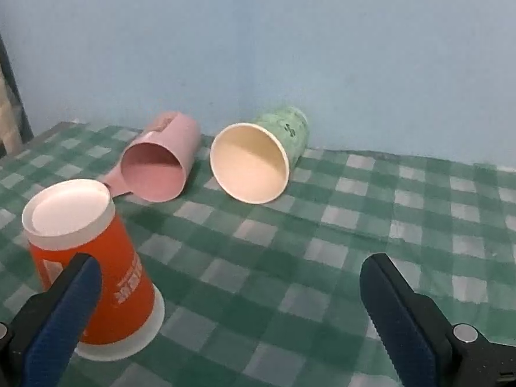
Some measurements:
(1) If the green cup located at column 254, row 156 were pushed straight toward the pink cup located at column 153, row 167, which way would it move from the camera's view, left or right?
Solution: left
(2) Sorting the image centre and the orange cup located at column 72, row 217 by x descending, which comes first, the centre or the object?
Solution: the centre
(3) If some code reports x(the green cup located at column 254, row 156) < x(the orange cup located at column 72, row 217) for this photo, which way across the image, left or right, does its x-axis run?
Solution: left
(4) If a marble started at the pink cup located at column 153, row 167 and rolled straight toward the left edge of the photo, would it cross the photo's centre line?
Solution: no
